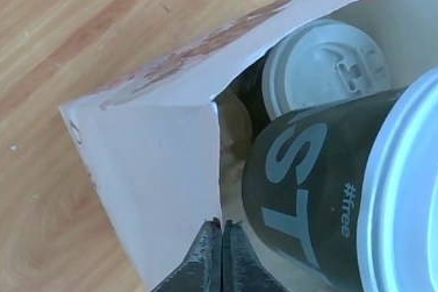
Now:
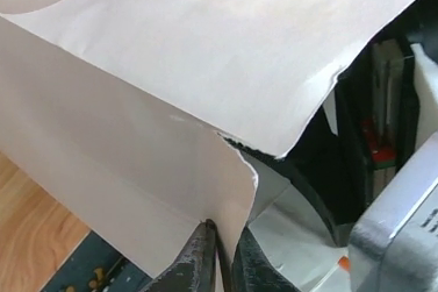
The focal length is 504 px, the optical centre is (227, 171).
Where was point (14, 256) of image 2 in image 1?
out of view
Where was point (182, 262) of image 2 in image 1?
on the gripper
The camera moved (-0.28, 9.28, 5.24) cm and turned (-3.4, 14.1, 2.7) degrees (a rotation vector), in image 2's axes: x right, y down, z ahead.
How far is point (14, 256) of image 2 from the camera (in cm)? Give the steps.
Same point in image 1: out of view, so can't triangulate
Depth by eye ≈ 32.7 cm
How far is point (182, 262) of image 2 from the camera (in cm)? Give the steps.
Same point in image 1: it moves with the camera, so can't triangulate
Depth by eye ≈ 10.7 cm
